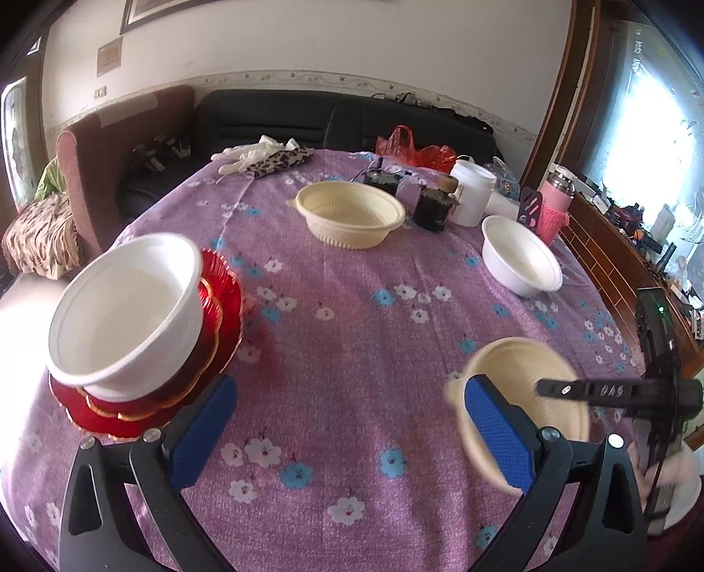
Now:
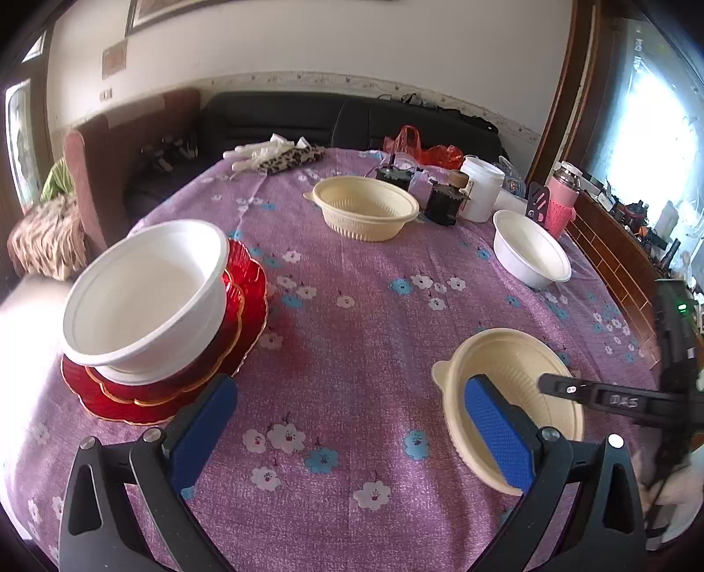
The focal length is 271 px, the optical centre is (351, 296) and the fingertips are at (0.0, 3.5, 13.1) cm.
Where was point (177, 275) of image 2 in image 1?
[156, 290]
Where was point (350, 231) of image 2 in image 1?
[333, 239]
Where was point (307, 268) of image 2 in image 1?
[288, 278]
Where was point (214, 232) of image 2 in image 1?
[189, 247]
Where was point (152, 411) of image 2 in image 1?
[134, 425]
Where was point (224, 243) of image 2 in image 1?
[197, 259]
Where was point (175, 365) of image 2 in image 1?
[155, 382]
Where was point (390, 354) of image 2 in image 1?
[368, 370]
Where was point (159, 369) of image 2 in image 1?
[139, 386]
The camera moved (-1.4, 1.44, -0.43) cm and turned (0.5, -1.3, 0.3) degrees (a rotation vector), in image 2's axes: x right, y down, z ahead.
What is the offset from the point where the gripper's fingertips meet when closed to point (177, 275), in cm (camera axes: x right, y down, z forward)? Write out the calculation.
In image 1: (156, 290)
Lens distortion: too large to triangulate
Depth by eye ~ 21.0 cm
Right of the camera ~ -15.9 cm
Down from the camera ~ -1.9 cm
Offset = (right, down, depth) - fingertips = (-15.9, -1.9, 21.0) - (0.0, 3.5, 13.1) = (-15.9, -5.4, 7.9) cm
Would the fingertips close on that exact spot? no
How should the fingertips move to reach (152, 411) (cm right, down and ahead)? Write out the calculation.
In image 1: (134, 425)
Lens distortion: too large to triangulate
Depth by eye ~ 12.8 cm
Right of the camera ~ -12.9 cm
Down from the camera ~ 7.5 cm
Offset = (right, down, depth) - fingertips = (-12.9, 7.5, 12.8) - (0.0, 3.5, 13.1) = (-12.9, 4.0, -0.3) cm
Would the fingertips close on that exact spot? no
